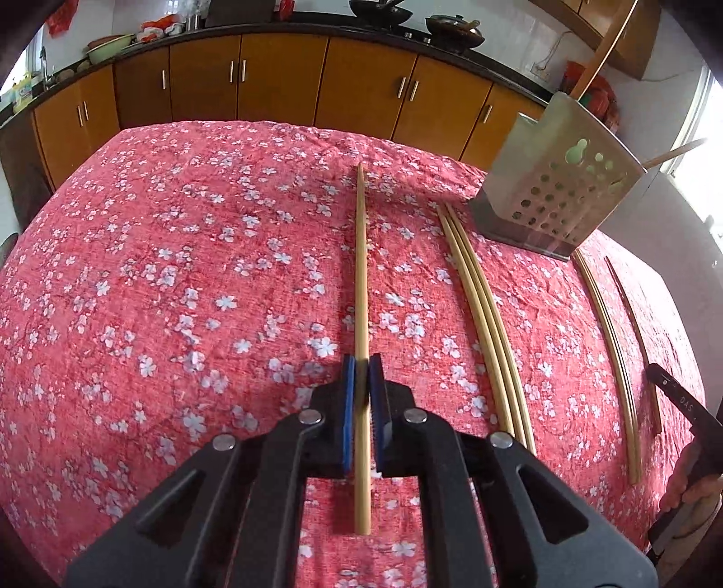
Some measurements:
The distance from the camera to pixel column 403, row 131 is 115.4 centimeters.
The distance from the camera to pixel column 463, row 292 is 17.5 centimeters.
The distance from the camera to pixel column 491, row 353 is 14.5 centimeters.
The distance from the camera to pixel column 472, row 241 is 21.0 centimeters.
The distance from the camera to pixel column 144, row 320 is 11.5 centimeters.
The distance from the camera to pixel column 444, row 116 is 107.1 centimeters.
